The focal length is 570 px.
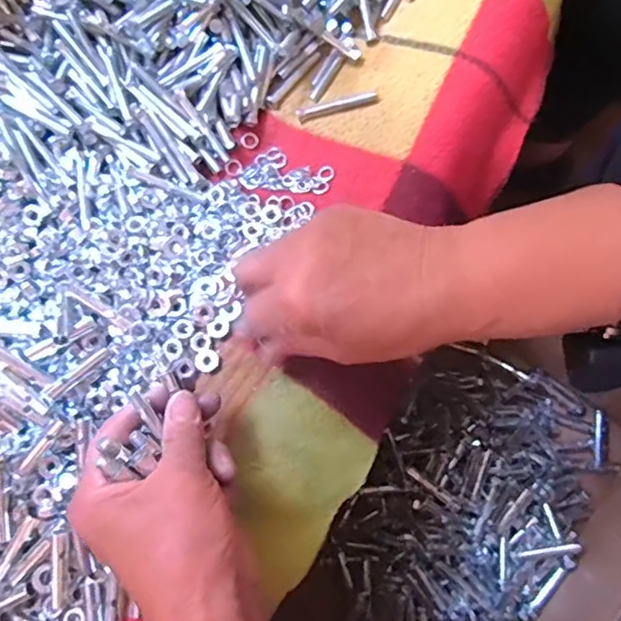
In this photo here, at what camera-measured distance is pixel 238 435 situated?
355mm

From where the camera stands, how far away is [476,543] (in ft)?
1.616

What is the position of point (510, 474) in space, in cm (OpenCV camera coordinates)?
(18.1, 14.9, 51.6)

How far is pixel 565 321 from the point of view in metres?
0.271

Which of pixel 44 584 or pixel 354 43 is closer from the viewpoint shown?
pixel 44 584

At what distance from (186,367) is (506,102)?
301 millimetres

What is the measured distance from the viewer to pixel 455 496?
507 millimetres

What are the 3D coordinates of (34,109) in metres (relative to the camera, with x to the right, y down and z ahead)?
(-0.190, -0.139, 0.391)

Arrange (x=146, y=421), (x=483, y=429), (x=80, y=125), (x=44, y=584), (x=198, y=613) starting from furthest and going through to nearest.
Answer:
(x=483, y=429), (x=80, y=125), (x=44, y=584), (x=146, y=421), (x=198, y=613)

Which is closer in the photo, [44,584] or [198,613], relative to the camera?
[198,613]

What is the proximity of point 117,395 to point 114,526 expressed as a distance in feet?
0.358

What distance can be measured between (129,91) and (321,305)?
9.41 inches

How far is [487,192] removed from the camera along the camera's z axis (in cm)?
41.9

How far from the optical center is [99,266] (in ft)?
1.220

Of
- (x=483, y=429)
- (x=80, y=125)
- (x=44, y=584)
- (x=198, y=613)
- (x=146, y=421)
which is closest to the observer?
(x=198, y=613)

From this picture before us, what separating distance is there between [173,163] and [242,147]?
1.99 inches

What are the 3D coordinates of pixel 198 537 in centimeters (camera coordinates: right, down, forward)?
(-5.0, 10.2, 25.6)

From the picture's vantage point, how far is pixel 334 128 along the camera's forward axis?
40.8 cm

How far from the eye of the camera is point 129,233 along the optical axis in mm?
377

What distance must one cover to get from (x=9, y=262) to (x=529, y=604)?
19.50 inches

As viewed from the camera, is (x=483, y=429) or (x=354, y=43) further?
(x=483, y=429)

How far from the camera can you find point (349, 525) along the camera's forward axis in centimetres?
55.4

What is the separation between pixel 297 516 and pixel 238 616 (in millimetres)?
105
